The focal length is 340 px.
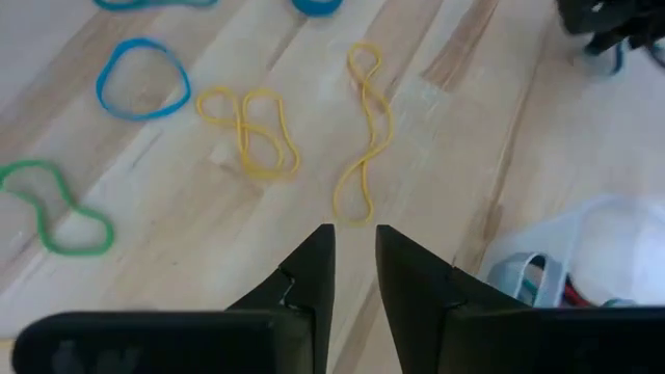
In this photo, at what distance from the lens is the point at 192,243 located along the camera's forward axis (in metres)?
0.20

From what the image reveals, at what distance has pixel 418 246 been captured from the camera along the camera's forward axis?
9.0 centimetres

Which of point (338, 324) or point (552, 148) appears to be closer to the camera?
point (338, 324)

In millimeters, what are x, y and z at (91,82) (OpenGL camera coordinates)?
(-155, 67, -218)

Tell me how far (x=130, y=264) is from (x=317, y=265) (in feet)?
0.54

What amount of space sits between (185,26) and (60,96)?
9.3 cm

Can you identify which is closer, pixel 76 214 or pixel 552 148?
pixel 76 214

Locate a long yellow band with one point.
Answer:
(364, 156)

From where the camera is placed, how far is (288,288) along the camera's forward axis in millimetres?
64

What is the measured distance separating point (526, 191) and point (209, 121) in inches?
9.23

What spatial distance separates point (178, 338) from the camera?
0.03 metres

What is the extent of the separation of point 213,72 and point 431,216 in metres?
0.18

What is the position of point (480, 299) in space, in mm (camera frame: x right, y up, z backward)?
(28, -21, -63)

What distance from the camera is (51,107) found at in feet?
0.69

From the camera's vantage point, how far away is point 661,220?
267mm

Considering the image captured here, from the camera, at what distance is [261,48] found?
0.25 metres

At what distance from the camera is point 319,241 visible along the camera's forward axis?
0.09 meters

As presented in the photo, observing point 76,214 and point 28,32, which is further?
point 28,32
